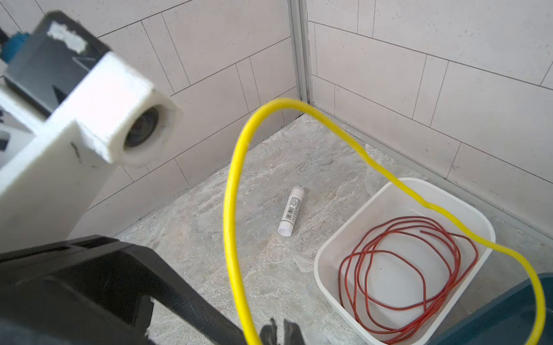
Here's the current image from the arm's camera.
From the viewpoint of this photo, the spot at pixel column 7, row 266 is 4 inches away.
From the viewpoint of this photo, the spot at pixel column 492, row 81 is 16 inches away.
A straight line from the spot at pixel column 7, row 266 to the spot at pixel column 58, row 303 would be 1 inch long.
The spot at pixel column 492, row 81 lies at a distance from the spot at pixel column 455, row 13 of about 4 inches.
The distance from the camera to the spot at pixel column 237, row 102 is 27 inches.
